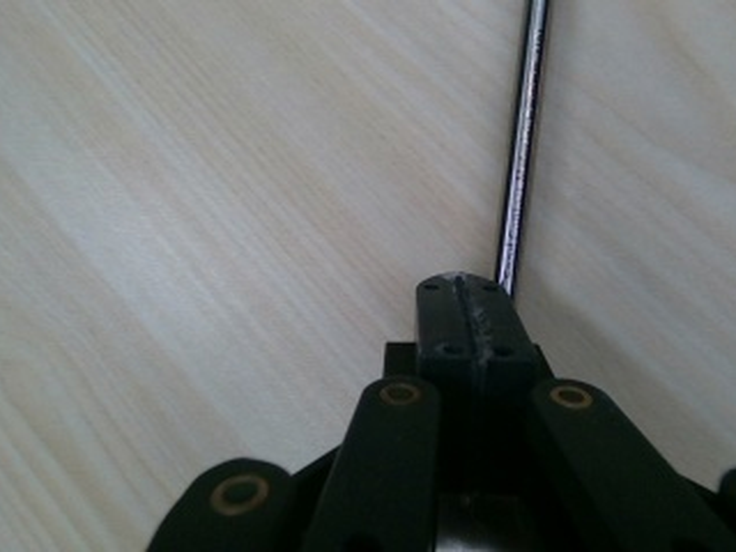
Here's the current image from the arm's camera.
Tell me which of pixel column 525, row 523 and pixel column 148, row 281 is more distant from the lens. -> pixel column 148, row 281
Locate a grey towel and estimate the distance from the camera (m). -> I don't see a grey towel.
how far pixel column 102, row 302 from pixel column 233, row 318
(Unit: m) -> 0.035 m
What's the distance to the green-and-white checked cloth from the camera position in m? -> No green-and-white checked cloth in view, so I can't say.
